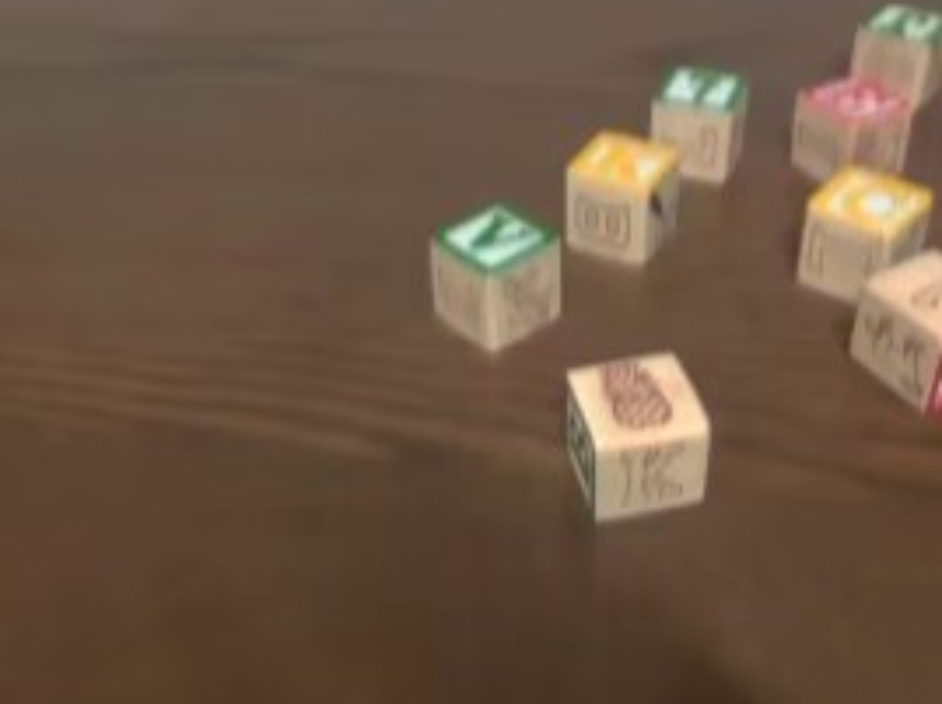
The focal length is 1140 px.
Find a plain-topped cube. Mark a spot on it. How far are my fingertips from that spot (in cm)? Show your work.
Where the fingertips would meet: at (433, 702), depth ≈ 9.5 cm
Plain-topped cube: at (635, 425), depth ≈ 28.7 cm
Forward = object depth - fingertip depth = 28.7 - 9.5 = 19.2 cm
Right of the fingertips ≈ 4.9 cm
Down from the fingertips ≈ -0.2 cm
Total distance = sqrt(forward^2 + right^2 + down^2) = sqrt(19.2^2 + 4.9^2 + (-0.2)^2) = 19.8 cm
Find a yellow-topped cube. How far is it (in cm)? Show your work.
Position in the image: (621, 180)
Edge pixels: (623, 134), (623, 260)
Apparent size = 260 - 134 = 126 px
Actual size ≈ 4.4 cm
Distance from the camera = focal length * actual size / apparent size = 1140 * 4.4 / 126 = 39.8 cm
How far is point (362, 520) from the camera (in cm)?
30.8
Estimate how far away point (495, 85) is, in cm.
49.9
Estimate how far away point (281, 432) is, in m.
0.337
